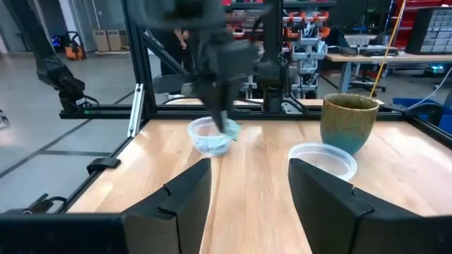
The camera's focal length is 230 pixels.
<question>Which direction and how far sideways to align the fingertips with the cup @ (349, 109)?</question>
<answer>right: 20.8 cm</answer>
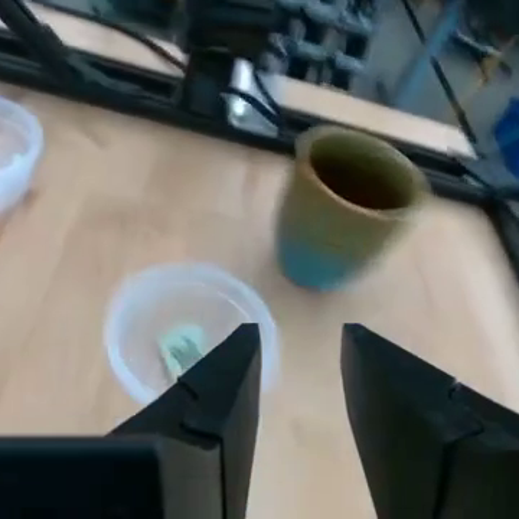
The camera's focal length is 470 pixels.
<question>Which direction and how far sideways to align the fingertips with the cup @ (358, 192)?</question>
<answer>right: 7.5 cm</answer>
